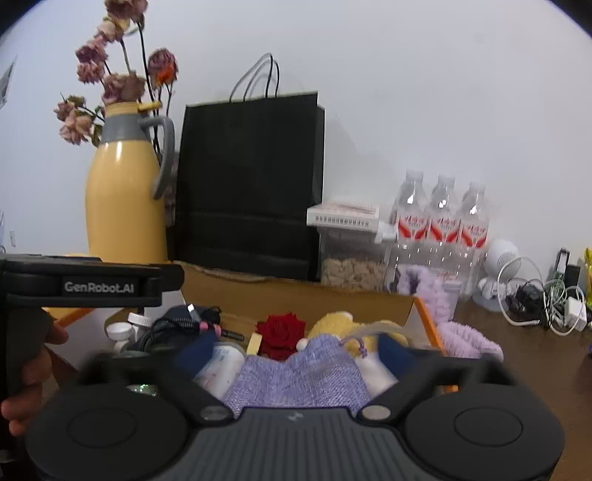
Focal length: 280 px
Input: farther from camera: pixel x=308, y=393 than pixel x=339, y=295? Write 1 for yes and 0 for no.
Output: 0
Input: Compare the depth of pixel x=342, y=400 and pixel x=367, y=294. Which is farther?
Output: Pixel x=367, y=294
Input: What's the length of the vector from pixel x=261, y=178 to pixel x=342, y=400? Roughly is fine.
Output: 354 millimetres
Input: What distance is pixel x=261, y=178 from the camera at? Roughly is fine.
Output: 413 millimetres
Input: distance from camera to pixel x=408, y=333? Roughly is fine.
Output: 279 millimetres
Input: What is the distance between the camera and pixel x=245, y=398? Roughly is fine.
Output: 146 millimetres
